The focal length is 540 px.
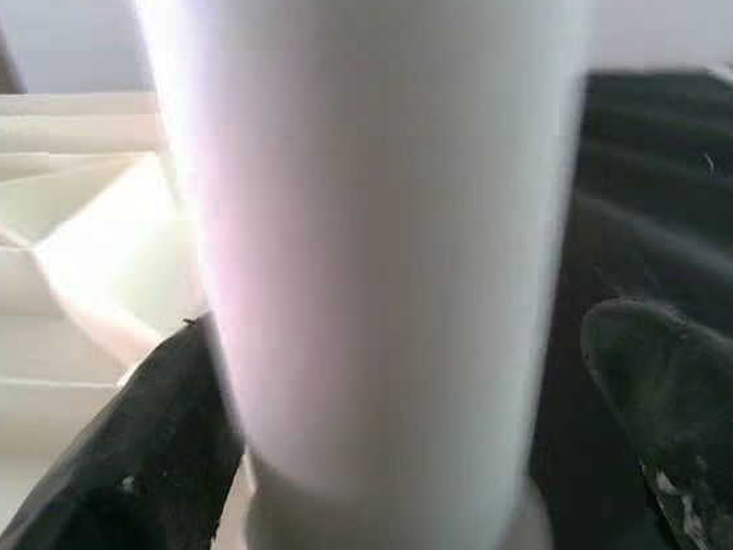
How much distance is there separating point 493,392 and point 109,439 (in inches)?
1.72

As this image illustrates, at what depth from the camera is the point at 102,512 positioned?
57 millimetres

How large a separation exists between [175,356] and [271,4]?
1.91 inches

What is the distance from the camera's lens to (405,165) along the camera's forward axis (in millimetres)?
49

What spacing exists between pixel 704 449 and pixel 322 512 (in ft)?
0.159

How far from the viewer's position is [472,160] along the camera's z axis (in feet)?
0.164

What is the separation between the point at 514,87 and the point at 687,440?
0.053 metres

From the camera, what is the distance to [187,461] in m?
0.067

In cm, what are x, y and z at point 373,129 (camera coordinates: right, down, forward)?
(0.1, -1.3, 4.6)

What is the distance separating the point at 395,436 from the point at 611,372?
4.7cm

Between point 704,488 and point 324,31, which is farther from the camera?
point 704,488

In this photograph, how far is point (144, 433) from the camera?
0.063 meters

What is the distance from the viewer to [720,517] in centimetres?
6.3

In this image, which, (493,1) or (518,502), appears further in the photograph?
(518,502)

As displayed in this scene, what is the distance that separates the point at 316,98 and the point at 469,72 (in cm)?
1.3

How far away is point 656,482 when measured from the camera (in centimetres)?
7.3

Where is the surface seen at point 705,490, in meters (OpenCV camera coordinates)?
(0.043, 0.027, 0.065)

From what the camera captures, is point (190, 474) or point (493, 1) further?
point (190, 474)

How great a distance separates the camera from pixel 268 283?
0.180 feet

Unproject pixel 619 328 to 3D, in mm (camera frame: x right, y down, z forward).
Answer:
(41, 9, 85)

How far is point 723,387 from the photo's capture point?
65 millimetres
